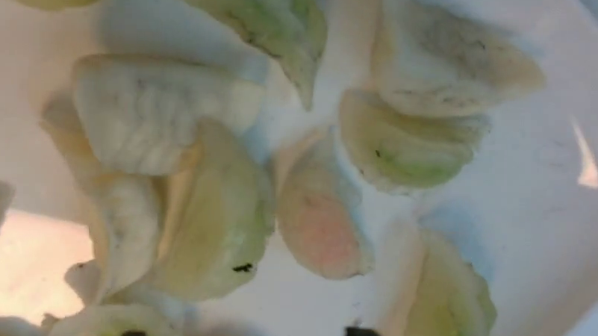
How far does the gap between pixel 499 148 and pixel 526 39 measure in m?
0.034

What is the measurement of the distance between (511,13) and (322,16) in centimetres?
5.6

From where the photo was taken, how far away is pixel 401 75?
0.621ft

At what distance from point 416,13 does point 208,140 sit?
0.227ft

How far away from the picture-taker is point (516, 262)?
9.38 inches

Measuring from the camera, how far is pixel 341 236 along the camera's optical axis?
212 millimetres

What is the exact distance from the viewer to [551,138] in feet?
0.743

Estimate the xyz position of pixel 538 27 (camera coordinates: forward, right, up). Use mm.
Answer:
(211, 70, 41)

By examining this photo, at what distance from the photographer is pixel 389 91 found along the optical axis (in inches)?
7.67

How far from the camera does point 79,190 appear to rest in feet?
0.620

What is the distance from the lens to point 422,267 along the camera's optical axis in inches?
9.12

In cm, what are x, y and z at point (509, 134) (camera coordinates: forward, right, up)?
(22.2, 6.6, 1.0)

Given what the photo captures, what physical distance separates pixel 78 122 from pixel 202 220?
0.044m

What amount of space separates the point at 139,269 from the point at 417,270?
9.5 centimetres

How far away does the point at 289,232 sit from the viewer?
0.208m

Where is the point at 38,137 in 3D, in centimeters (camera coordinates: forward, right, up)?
(18.9, -7.5, 0.9)

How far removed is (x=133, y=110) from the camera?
0.569 ft

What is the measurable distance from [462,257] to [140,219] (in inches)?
4.31
